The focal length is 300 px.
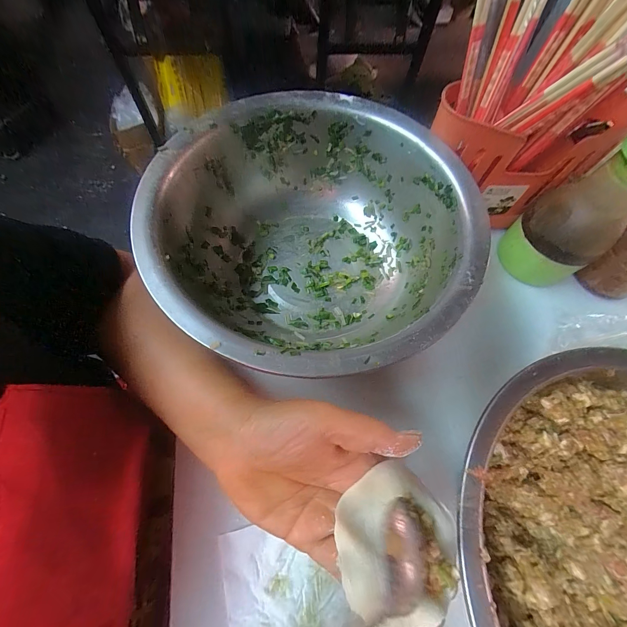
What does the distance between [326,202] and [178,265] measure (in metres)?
0.198

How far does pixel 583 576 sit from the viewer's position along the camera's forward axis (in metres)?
0.196

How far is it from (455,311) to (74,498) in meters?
0.282

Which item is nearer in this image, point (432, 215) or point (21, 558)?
point (21, 558)

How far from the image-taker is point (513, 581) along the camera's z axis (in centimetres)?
19.4

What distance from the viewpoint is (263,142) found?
0.318m

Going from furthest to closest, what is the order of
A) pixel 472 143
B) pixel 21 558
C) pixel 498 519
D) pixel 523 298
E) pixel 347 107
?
pixel 523 298
pixel 347 107
pixel 472 143
pixel 498 519
pixel 21 558

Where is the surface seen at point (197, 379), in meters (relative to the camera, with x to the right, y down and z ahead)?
(-0.085, 0.048, 0.218)

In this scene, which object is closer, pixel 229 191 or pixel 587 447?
pixel 587 447

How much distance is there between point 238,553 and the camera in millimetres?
238

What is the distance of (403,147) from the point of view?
297 millimetres

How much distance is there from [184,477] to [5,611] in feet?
0.374

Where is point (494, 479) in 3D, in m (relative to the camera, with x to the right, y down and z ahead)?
(0.137, 0.126, 0.225)

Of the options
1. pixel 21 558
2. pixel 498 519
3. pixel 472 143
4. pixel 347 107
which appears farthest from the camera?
pixel 347 107

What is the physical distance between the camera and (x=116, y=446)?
0.225 metres

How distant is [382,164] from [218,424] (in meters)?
0.300

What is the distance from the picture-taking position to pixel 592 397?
0.758 feet

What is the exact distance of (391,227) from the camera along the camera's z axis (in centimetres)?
34.4

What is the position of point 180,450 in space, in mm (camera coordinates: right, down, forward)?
(-114, 118, 256)

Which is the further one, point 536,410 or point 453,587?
point 536,410

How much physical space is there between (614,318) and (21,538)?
0.526 metres

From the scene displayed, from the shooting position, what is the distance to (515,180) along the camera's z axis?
30.1 cm

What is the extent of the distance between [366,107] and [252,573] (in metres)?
0.431
